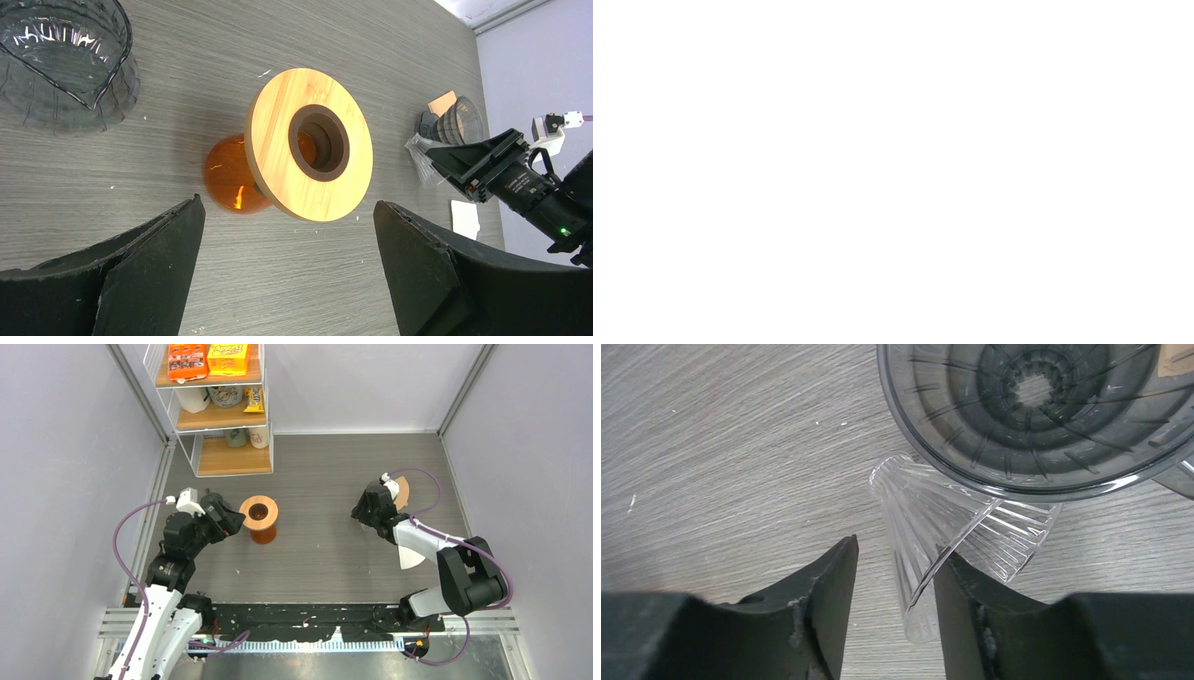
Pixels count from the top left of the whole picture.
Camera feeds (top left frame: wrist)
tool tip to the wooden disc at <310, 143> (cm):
11.8
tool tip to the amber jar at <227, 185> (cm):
15.5
